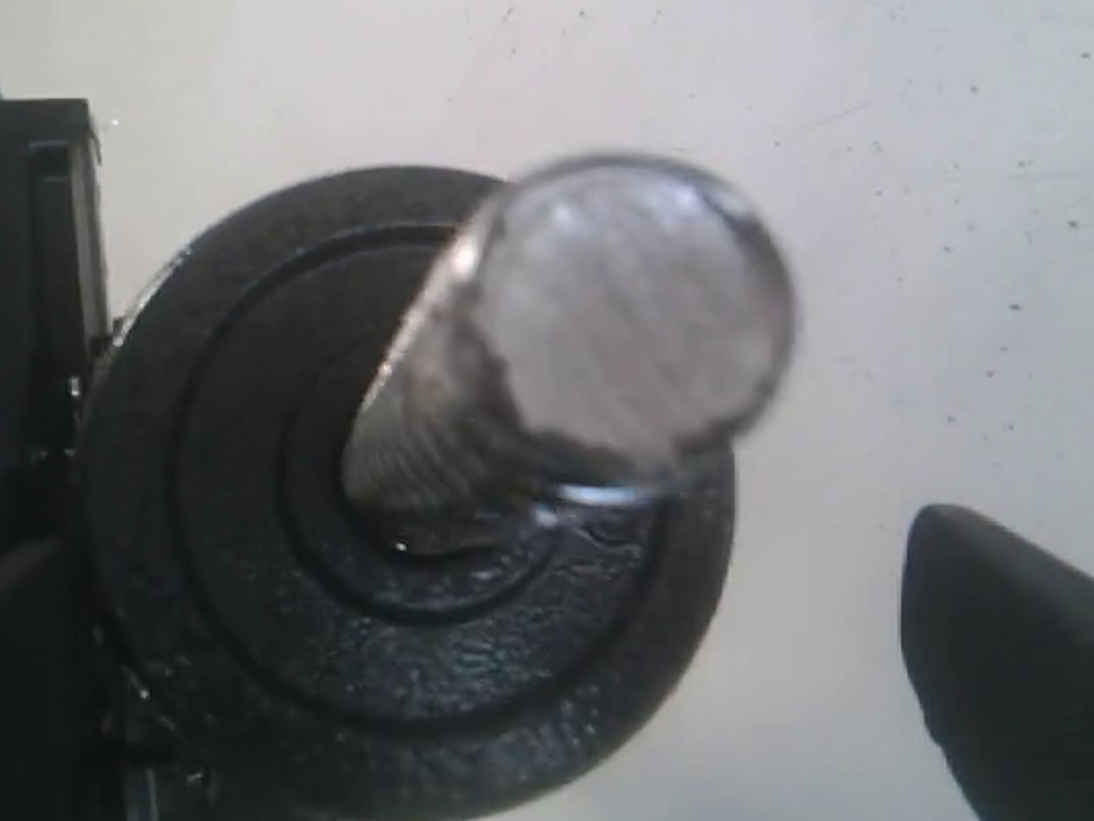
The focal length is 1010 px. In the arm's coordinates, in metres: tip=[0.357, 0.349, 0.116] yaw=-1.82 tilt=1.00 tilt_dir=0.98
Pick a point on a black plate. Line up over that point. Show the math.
Black plate: pixel (415, 604)
Where the gripper would land: (987, 534)
Gap right in the picture: about 0.013 m, after correcting for the viewing angle (in raw pixels, the point is left of the landing spot)
Gap up in the picture: about 0.010 m, after correcting for the viewing angle (in raw pixels, the point is below the landing spot)
Picture right, in the arm's axes = (cos(yaw), sin(yaw)) = (cos(-1.82), sin(-1.82)) = (-0.247, -0.969)
Picture up, in the arm's axes = (-sin(yaw), cos(yaw)) = (0.969, -0.247)
Move = gap right * picture right + gap up * picture up = 0.013 * (-0.247, -0.969) + 0.010 * (0.969, -0.247) = (0.006, -0.015) m
Goal = tip + move = (0.357, 0.349) + (0.006, -0.015) = (0.363, 0.334) m
Length of the move = sqrt(0.006^2 + (-0.015)^2) = 0.016 m
Lined up already (within 0.02 m)? 0.016 < 0.02, so yes
